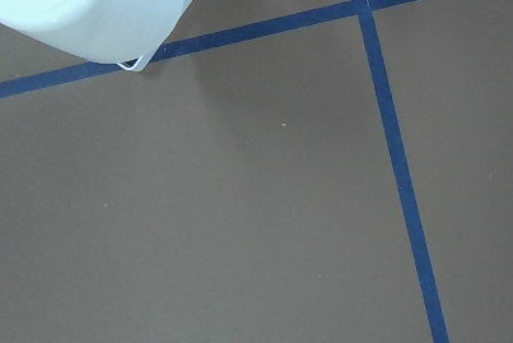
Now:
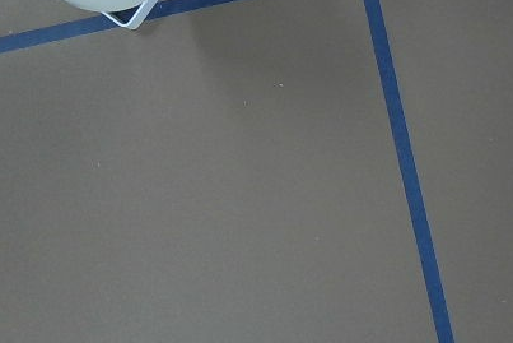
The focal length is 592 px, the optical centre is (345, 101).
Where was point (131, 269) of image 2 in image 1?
[138, 307]
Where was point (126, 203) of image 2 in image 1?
[132, 242]
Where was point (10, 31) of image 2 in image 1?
[18, 74]
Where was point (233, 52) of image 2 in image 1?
[236, 93]
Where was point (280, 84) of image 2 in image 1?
[282, 124]
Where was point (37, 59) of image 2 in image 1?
[44, 101]
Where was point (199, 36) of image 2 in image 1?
[202, 77]
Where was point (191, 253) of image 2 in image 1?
[197, 291]
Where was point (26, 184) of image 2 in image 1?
[34, 224]
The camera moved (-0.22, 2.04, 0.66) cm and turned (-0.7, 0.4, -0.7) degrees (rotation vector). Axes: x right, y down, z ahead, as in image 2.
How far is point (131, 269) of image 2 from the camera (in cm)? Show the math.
Match in image 1: (138, 307)
Lens distortion: small
With the camera's turn undone = (138, 307) rotated by (0.7, -0.4, 0.7) degrees = (132, 297)
Parallax in y = 297 - 269 = 28 px
Pixels from centre = 297 - 101 = 196 px
Depth = (focal length · move down - pixels from centre · move ahead) / parallax = (592 · 2.04 - 196 · 0.66) / 28 = (1207.68 - 129.36) / 28 = 1078.32 / 28 = 38.5 cm
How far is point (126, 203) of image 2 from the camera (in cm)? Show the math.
Match in image 1: (132, 242)
Lens distortion: small
With the camera's turn undone = (132, 242) rotated by (0.7, -0.4, 0.7) degrees = (126, 232)
Parallax in y = 232 - 203 = 29 px
Pixels from centre = 232 - 101 = 131 px
Depth = (focal length · move down - pixels from centre · move ahead) / parallax = (592 · 2.04 - 131 · 0.66) / 29 = (1207.68 - 86.46) / 29 = 1121.22 / 29 = 38.7 cm
